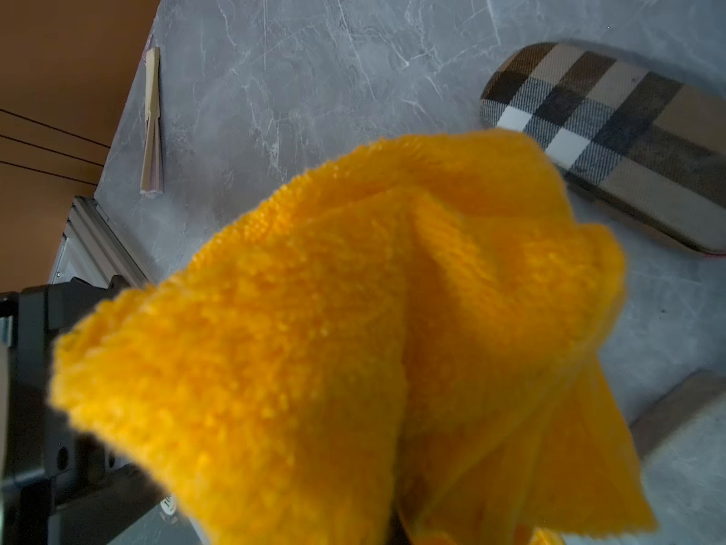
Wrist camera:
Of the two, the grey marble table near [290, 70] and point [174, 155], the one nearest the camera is the grey marble table near [290, 70].
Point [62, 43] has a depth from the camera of 41 centimeters.
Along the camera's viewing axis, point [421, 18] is 26 centimeters out.
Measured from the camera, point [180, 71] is 40 centimeters away.
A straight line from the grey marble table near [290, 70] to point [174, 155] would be 21 centimeters long.
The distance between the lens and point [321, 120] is 30 centimeters.
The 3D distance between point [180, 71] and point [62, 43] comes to 20 centimeters.
